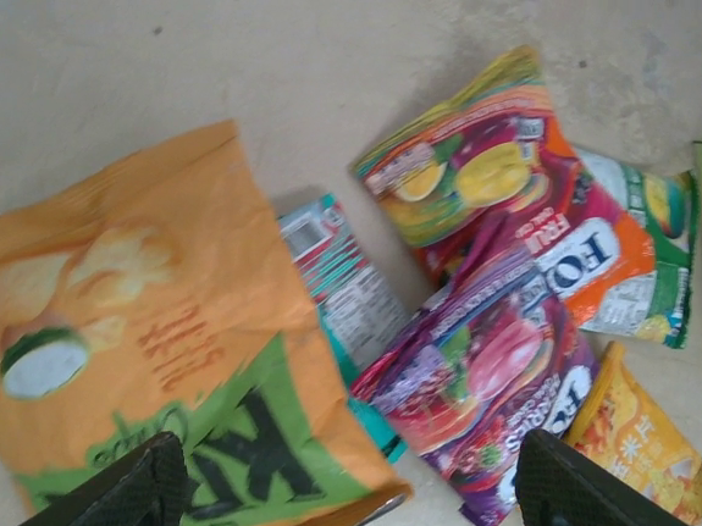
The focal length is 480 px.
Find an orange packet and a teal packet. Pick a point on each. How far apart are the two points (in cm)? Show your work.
Orange packet: pixel (142, 366), depth ≈ 18.1 cm
Teal packet: pixel (337, 287), depth ≈ 24.6 cm
Difference across the image ≈ 8.0 cm
Depth difference = 24.6 - 18.1 = 6.5 cm
Total distance = sqrt(difference across the image^2 + depth difference^2) = sqrt(8.0^2 + 6.5^2) = 10.3 cm
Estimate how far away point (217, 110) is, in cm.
26.3
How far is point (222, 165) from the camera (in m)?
0.183
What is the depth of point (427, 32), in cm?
32.1
